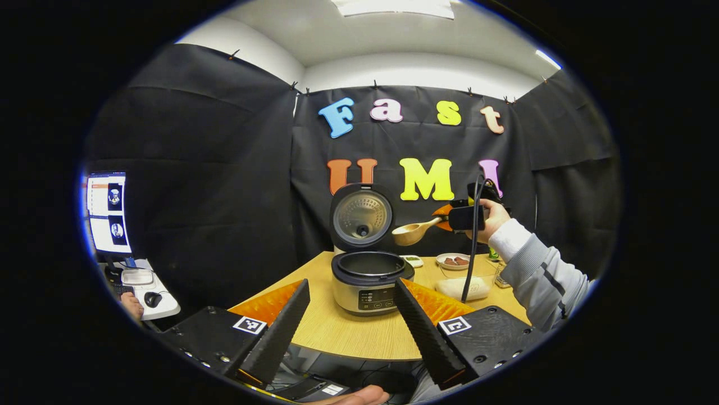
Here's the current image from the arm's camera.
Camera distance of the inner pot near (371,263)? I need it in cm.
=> I'd say 52.9 cm.
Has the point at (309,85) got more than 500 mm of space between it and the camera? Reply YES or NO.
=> YES
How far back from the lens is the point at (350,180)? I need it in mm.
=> 1082 mm, roughly.
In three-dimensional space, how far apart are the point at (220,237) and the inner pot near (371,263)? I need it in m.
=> They're about 0.738 m apart.
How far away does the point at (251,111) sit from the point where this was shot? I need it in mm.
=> The camera is 772 mm from the point at (251,111).
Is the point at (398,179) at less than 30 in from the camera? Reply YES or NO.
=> NO
